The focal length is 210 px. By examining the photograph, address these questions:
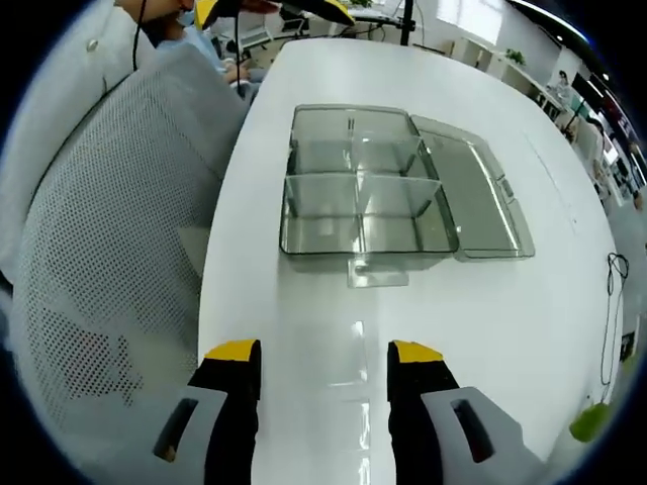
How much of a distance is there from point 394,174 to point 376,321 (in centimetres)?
14.2

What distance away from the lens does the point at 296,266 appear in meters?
0.17

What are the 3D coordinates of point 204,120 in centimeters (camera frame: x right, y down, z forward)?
(-15.0, -16.0, 20.5)

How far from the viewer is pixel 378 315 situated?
0.15 metres

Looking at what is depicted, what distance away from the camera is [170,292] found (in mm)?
151

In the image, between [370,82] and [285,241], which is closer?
[285,241]

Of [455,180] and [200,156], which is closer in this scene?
[455,180]

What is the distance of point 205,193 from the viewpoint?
8.45 inches

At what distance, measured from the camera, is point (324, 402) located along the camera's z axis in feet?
0.41

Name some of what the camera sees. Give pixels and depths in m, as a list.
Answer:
- open plastic box (333, 235): 0.173 m

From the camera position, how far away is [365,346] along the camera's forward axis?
0.465 feet

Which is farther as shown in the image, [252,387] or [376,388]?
[376,388]

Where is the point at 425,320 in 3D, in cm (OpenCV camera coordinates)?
(7.9, 5.7, 14.7)

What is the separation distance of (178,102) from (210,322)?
0.25 m

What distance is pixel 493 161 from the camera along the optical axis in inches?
7.00

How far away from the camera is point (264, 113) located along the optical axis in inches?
9.85

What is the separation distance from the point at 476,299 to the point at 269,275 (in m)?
0.18

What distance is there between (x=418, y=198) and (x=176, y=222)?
22.3 centimetres
